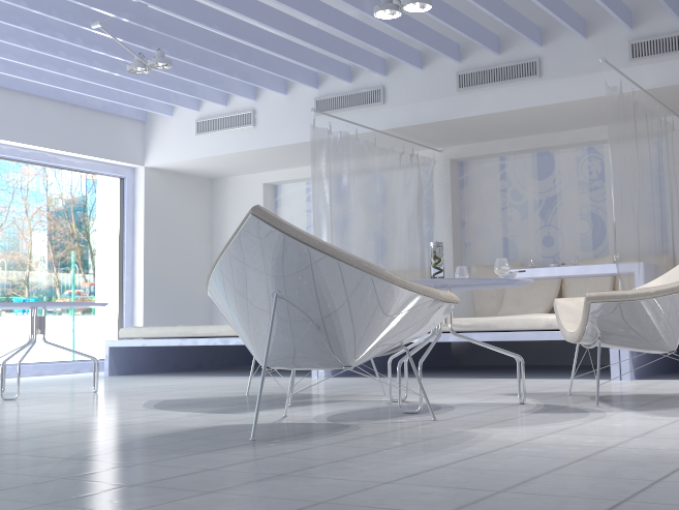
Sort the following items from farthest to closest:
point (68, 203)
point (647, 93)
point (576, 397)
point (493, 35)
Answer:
point (68, 203) > point (493, 35) > point (647, 93) > point (576, 397)

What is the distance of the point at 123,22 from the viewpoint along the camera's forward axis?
263 inches

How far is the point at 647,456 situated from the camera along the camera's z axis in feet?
7.65

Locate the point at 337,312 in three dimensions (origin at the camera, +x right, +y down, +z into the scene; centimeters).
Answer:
(-1, 19, 309)

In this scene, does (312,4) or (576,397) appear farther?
(312,4)

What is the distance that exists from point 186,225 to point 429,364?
3.20 meters

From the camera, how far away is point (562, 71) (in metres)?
6.80

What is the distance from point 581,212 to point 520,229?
58 cm

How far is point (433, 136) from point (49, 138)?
3.42m

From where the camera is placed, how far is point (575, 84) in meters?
6.73

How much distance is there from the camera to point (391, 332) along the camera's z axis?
3.17 m

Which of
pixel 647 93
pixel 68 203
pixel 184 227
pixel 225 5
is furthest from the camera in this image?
pixel 68 203

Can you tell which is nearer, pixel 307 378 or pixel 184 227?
pixel 307 378

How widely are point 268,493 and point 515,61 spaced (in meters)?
5.61

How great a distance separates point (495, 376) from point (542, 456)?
395cm

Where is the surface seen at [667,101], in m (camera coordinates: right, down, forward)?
(2.49, -1.16, 6.81)

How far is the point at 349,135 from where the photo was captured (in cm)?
720

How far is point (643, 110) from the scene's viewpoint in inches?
247

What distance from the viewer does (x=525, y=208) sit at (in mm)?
8186

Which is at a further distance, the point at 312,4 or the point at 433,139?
the point at 433,139

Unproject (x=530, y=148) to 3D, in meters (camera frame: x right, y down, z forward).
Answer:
(1.69, -0.94, 7.97)

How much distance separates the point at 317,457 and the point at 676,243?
16.7 ft

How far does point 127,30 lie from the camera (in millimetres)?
6700
